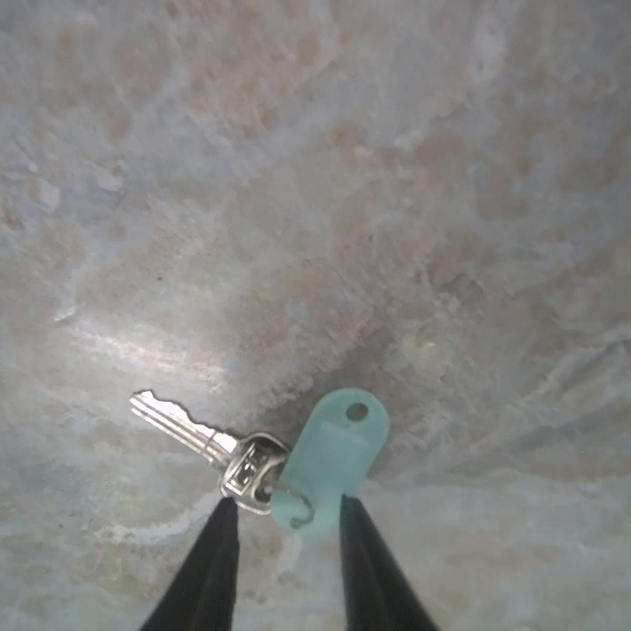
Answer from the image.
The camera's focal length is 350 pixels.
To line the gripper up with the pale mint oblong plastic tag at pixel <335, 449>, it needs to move 0.4 inches to the right.
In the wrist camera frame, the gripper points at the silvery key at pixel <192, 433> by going up.
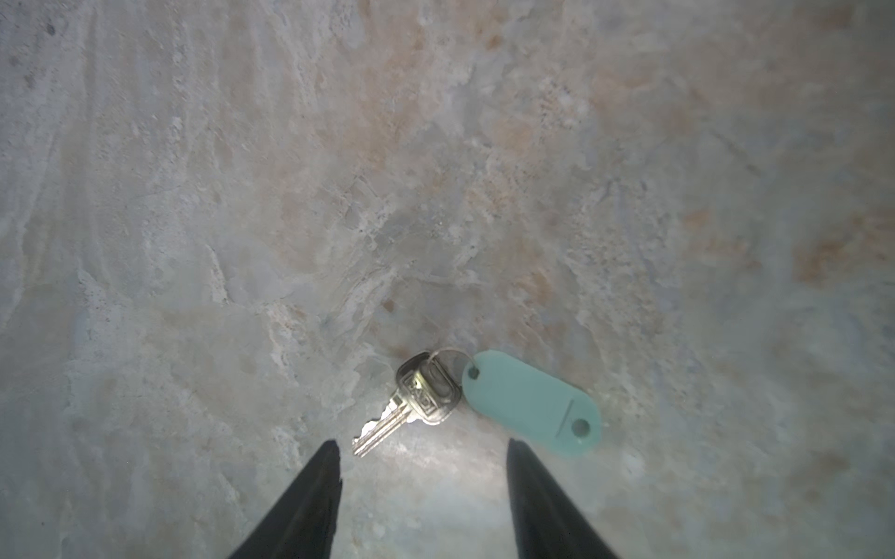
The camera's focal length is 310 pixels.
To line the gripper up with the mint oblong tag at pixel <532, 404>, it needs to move 1.5 inches to the right.
